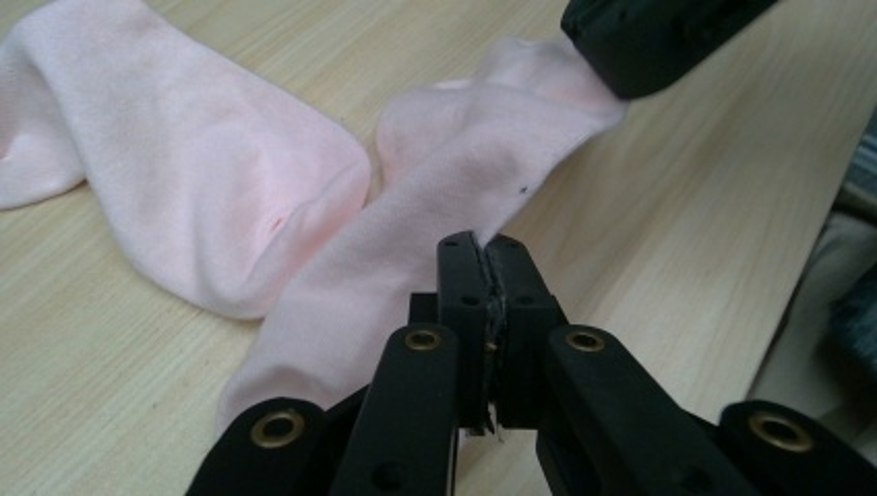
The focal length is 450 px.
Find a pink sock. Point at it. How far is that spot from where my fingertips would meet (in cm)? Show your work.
Where the fingertips would meet: pixel (476, 277), depth ≈ 11.4 cm
Pink sock: pixel (226, 174), depth ≈ 15.5 cm
Ahead = object depth - fingertip depth = 15.5 - 11.4 = 4.1 cm
Right of the fingertips ≈ -8.3 cm
Down from the fingertips ≈ -3.3 cm
Distance = √(ahead² + right² + down²) = √(4.1² + (-8.3)² + (-3.3)²) = 9.8 cm
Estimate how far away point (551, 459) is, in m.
0.074
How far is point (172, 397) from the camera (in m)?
0.131
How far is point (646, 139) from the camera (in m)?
0.173
